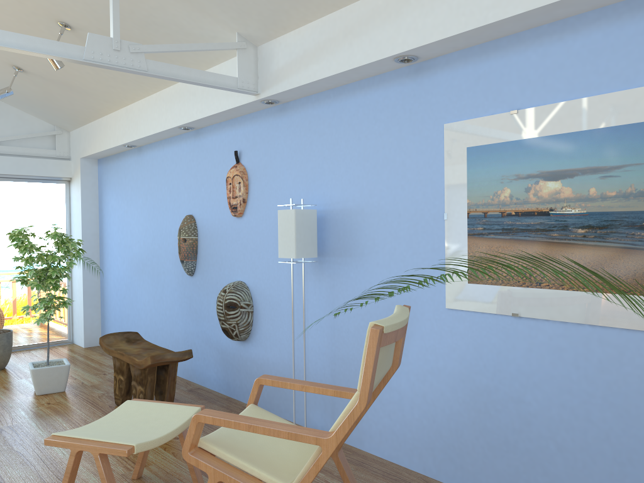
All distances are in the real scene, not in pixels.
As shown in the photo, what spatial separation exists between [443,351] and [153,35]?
2922 millimetres

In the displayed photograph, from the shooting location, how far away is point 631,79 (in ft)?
7.12

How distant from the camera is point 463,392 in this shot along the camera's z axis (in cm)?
279

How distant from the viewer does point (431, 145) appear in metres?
2.91

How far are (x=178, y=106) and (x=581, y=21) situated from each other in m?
3.22

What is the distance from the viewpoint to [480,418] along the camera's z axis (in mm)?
2716

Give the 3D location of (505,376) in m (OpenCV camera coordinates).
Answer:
(0.86, 0.63, 2.61)

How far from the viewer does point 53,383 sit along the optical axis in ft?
15.1

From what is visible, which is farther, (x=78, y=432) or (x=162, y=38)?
(x=162, y=38)

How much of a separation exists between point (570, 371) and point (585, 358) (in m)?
0.09

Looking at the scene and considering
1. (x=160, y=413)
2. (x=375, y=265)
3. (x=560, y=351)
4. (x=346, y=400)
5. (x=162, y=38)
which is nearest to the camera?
(x=560, y=351)

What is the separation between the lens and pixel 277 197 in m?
3.93

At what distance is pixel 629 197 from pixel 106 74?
4.22 metres

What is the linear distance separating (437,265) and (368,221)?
545 mm

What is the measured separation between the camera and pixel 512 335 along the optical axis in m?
2.58

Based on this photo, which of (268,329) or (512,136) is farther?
(268,329)

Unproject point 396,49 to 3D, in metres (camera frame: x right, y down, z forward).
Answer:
(0.38, -0.97, 2.81)

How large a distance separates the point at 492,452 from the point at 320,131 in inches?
82.8

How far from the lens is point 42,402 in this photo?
4.39 metres

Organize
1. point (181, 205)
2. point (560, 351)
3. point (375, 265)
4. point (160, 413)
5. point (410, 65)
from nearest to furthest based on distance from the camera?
point (560, 351)
point (160, 413)
point (410, 65)
point (375, 265)
point (181, 205)

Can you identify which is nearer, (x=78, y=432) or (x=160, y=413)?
(x=78, y=432)

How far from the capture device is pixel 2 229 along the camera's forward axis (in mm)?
6302

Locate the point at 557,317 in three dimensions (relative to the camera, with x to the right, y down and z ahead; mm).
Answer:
(1017, 330, 2408)
